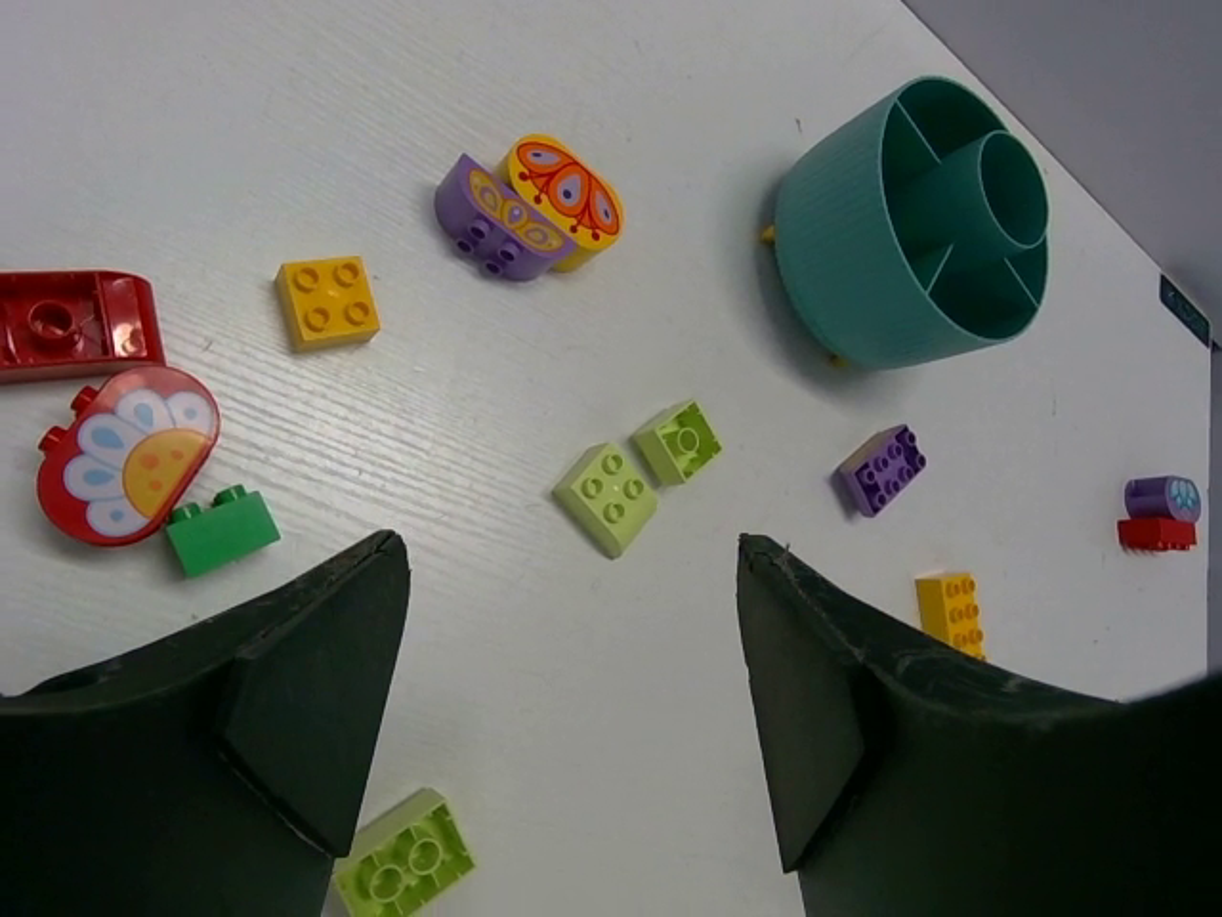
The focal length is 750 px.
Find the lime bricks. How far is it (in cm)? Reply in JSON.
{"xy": [608, 497], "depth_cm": 35.1}
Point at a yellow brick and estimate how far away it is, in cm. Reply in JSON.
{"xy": [329, 298], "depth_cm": 29.6}
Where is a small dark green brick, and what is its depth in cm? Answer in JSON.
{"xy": [220, 530], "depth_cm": 25.6}
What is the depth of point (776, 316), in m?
0.449
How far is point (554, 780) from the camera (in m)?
0.339
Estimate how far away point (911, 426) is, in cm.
50.2
